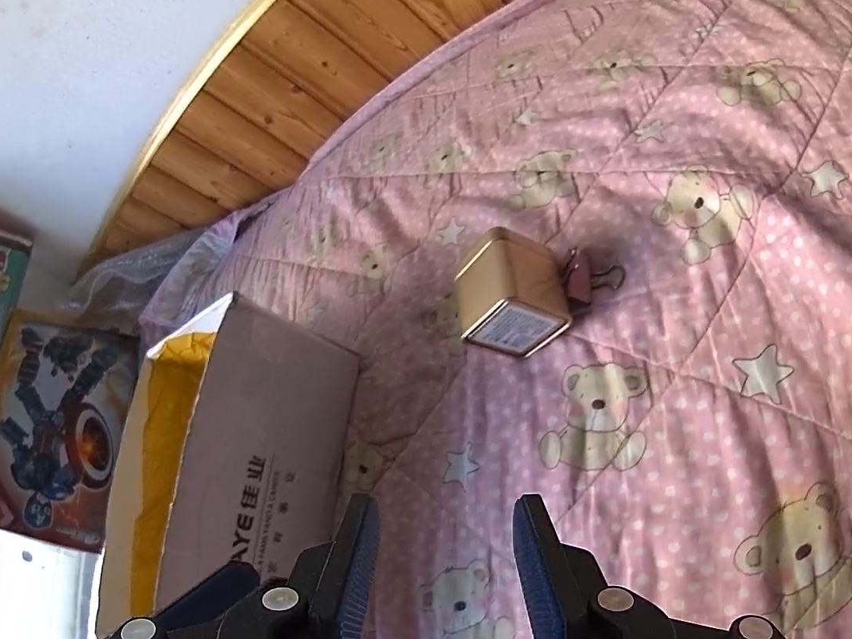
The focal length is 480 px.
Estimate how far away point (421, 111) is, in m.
0.480
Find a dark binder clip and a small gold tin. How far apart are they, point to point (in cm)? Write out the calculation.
Dark binder clip: pixel (589, 277), depth ≈ 26.3 cm
Small gold tin: pixel (511, 298), depth ≈ 23.3 cm
Offset across the image ≈ 5.4 cm
Depth offset = 26.3 - 23.3 = 3.0 cm
Total distance = √(offset across the image² + depth offset²) = √(5.4² + 3.0²) = 6.2 cm
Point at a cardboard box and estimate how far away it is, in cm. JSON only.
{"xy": [264, 428], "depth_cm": 30.2}
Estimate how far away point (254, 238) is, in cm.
67.5
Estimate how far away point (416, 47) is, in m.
0.485
